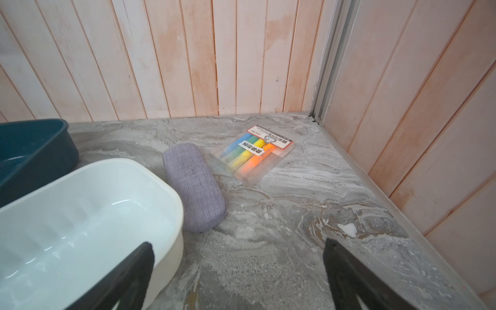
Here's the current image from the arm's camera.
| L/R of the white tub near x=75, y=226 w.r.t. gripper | left |
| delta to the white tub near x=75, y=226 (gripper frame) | left 19.7 cm; down 8.6 cm; forward 9.2 cm |
